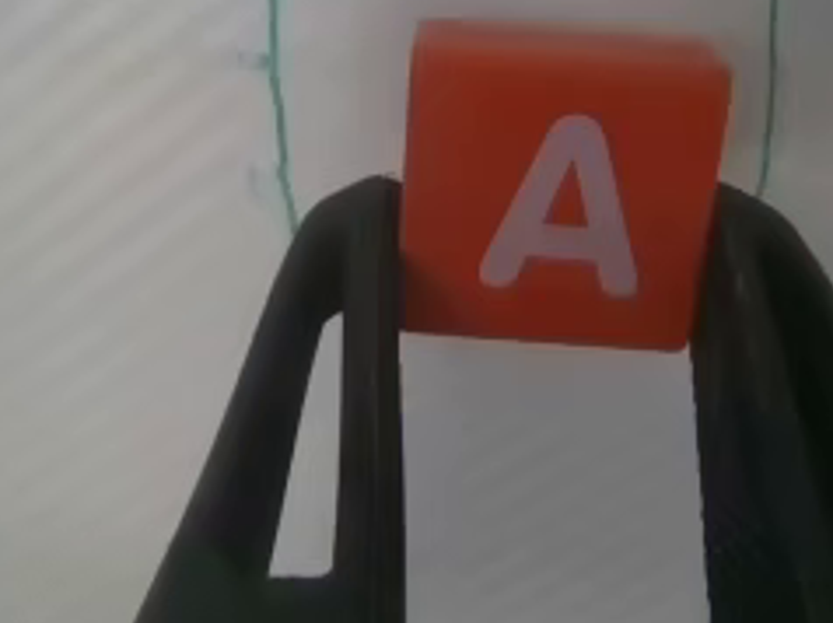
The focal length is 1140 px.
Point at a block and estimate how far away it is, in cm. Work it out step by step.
Location: (568, 117)
Opposite edges: (403, 173), (713, 195)
Apparent span = sqrt((713 - 403)^2 + (195 - 173)^2) = 311 px
Actual span ≈ 2.9 cm
Distance = focal length * actual span / apparent span = 1140 * 2.9 / 311 = 10.6 cm
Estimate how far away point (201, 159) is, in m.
0.136
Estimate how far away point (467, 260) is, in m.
0.110
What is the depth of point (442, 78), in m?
0.104
